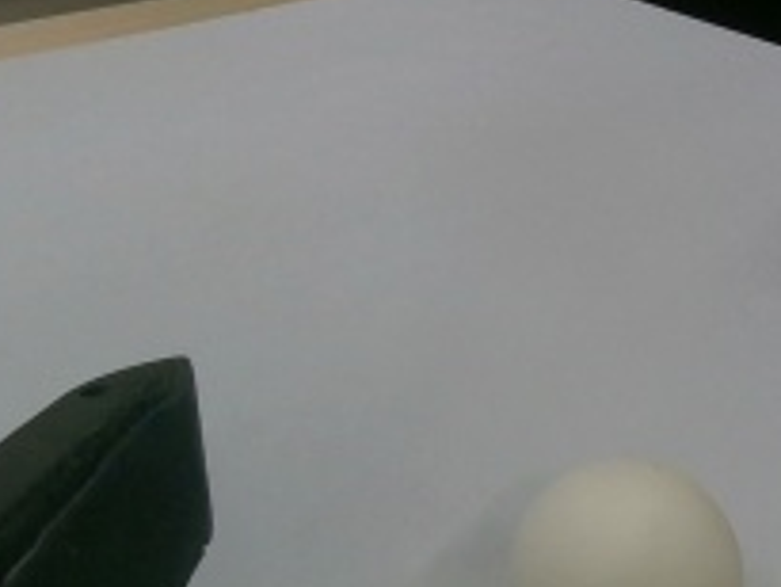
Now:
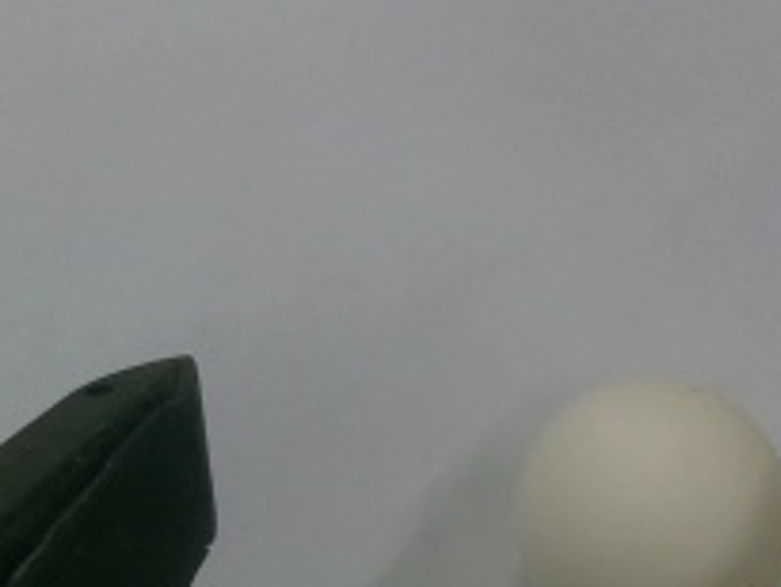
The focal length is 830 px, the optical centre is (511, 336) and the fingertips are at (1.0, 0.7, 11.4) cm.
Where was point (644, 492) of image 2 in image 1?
[617, 547]
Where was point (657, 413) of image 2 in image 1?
[626, 483]
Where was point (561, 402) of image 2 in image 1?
[544, 484]
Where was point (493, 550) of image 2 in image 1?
out of view
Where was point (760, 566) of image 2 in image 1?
out of view
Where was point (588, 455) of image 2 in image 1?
[569, 520]
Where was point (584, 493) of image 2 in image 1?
[567, 549]
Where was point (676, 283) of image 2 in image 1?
[645, 382]
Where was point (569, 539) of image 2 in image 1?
out of view
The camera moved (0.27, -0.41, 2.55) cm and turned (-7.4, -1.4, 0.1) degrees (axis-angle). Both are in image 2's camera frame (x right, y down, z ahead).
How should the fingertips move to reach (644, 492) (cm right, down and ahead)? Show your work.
In image 1: (617, 547)
Lens distortion: small
Without the rotation = (617, 547) rotated by (7.4, 1.4, -0.1) degrees = (635, 436)
Disparity in y = 436 - 492 = -56 px
Pixels from centre = 436 - 336 = 100 px
Depth = (focal length × move down - pixels from centre × move ahead) / disparity = (830 × (-0.41) - 100 × 2.55) / (-56) = (-340.3 - 255) / (-56) = -595.3 / (-56) = 10.6 cm
Right of the camera = (x - centre x) × depth / focal length = (644 - 511) × 10.6 / 830 = 1.7 cm
Down from the camera = (y - centre y) × depth / focal length = (492 - 336) × 10.6 / 830 = 2.0 cm
Offset = (right, down, depth) - fingertips = (1.7, 2.0, 10.6) - (1.0, 0.7, 11.4) = (0.7, 1.3, -0.8) cm
Would the fingertips close on that exact spot? yes
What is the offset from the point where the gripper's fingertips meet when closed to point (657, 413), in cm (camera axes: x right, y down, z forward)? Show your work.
In image 1: (626, 483)
Lens distortion: small
Without the rotation = (626, 483) rotated by (7.4, 1.4, -0.1) degrees = (645, 374)
Disparity in y = 374 - 413 = -39 px
Pixels from centre = 374 - 336 = 38 px
Depth = (focal length × move down - pixels from centre × move ahead) / disparity = (830 × (-0.41) - 38 × 2.55) / (-39) = (-340.3 - 96.9) / (-39) = -437.2 / (-39) = 11.2 cm
Right of the camera = (x - centre x) × depth / focal length = (657 - 511) × 11.2 / 830 = 2.0 cm
Down from the camera = (y - centre y) × depth / focal length = (413 - 336) × 11.2 / 830 = 1.0 cm
Offset = (right, down, depth) - fingertips = (2.0, 1.0, 11.2) - (1.0, 0.7, 11.4) = (1.0, 0.3, -0.2) cm
Would the fingertips close on that exact spot? yes
